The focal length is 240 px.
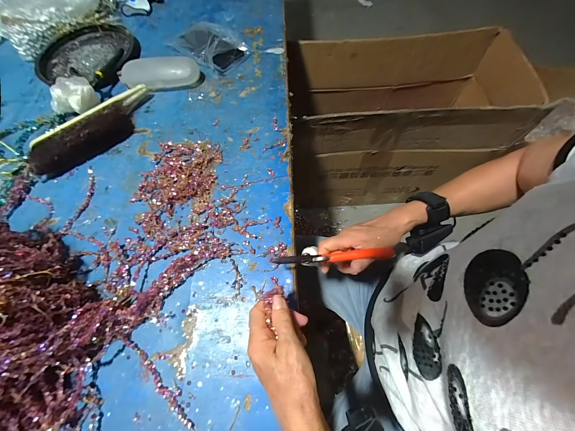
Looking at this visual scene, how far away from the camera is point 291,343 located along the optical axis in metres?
0.238

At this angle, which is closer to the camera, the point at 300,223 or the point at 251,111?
the point at 251,111

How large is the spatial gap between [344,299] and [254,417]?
283 mm

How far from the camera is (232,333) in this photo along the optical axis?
327 millimetres

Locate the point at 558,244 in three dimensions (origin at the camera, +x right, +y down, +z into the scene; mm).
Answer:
(199, 21, 178)

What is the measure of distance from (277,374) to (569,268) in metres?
0.239

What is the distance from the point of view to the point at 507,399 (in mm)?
163

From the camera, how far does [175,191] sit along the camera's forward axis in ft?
1.310

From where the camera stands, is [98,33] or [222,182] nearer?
[222,182]

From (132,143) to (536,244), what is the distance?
59.8 cm

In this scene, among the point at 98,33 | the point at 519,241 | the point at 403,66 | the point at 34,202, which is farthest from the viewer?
the point at 403,66

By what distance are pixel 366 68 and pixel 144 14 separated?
69.5 centimetres

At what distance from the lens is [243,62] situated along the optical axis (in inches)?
21.45

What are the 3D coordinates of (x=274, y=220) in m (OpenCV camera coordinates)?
(-0.021, 0.007, 0.387)

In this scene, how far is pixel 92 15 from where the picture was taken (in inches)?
25.90

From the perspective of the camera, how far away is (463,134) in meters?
0.741

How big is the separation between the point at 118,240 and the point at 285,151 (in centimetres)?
31.3

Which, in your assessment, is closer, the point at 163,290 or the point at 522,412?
the point at 522,412

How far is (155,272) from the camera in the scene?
0.366m

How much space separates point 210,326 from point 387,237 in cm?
27.4

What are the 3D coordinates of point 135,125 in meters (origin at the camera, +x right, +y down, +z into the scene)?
(-0.309, -0.183, 0.493)

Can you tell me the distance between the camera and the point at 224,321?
33.5 cm

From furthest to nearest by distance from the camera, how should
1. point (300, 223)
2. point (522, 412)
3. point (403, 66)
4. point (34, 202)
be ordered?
point (300, 223) > point (403, 66) > point (34, 202) > point (522, 412)
